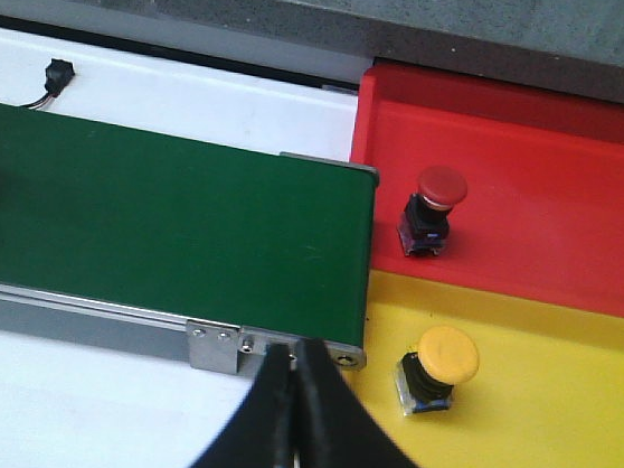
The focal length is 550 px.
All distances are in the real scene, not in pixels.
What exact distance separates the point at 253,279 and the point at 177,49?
1.079ft

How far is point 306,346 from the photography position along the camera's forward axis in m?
0.110

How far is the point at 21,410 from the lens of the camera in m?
0.358

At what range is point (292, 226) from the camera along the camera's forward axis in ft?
1.272

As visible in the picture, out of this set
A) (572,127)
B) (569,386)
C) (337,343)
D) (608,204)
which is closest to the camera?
(337,343)

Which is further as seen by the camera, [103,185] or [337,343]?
[103,185]

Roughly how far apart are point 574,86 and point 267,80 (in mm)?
298

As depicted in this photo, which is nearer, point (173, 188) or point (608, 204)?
point (173, 188)

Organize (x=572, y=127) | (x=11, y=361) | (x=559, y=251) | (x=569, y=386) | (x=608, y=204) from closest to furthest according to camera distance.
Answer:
(x=11, y=361) → (x=569, y=386) → (x=559, y=251) → (x=608, y=204) → (x=572, y=127)

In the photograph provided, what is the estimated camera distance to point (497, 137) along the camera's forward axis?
0.569 meters

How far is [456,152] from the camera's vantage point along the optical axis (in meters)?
0.549

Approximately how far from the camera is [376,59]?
0.545 meters

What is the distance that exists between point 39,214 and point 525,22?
454mm

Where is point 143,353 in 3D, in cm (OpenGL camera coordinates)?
(-12.1, -8.6, -39.3)

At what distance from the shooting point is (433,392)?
36.0 centimetres

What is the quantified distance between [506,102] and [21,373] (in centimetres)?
49.0

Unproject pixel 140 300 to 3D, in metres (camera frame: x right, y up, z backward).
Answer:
(-0.107, -0.041, -0.339)

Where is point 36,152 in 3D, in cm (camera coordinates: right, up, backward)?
(-20.0, 5.9, -39.6)

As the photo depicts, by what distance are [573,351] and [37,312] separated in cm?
40.2

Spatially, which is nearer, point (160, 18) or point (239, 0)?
point (239, 0)

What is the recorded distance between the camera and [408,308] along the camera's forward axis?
0.437m

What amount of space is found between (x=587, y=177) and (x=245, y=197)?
0.353m

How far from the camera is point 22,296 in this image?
33.6cm
